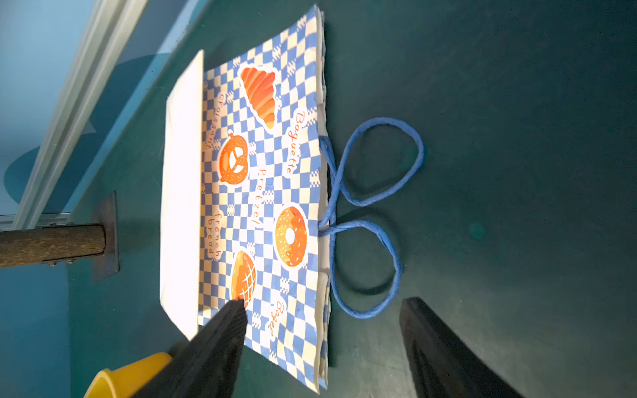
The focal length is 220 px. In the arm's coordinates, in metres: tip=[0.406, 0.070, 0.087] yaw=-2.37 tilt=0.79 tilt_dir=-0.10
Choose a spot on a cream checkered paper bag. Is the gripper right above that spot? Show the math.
Cream checkered paper bag: pixel (262, 194)
Spot straight below the gripper: (376, 278)
Error right in the image ≈ -0.109 m
Error up in the image ≈ 0.060 m
Image right, in the arm's axes = (cos(yaw), sin(yaw)) = (cos(-2.37), sin(-2.37)) = (-0.717, -0.697)
Image up, in the arm's axes = (-sin(yaw), cos(yaw)) = (0.697, -0.717)
Move = error right * image right + error up * image up = -0.109 * (-0.717, -0.697) + 0.060 * (0.697, -0.717) = (0.120, 0.033) m
Target = tip + move = (0.406, 0.070) + (0.120, 0.033) = (0.526, 0.103) m
Length of the move = sqrt(0.120^2 + 0.033^2) = 0.124 m
Lined up (within 0.02 m)? 0.124 >= 0.02, so no
